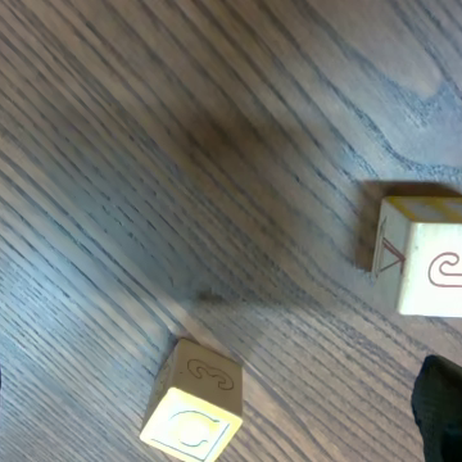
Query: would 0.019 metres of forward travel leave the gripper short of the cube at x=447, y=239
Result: Yes.
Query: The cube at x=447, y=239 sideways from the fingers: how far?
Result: Estimate: 7.5 centimetres to the right.
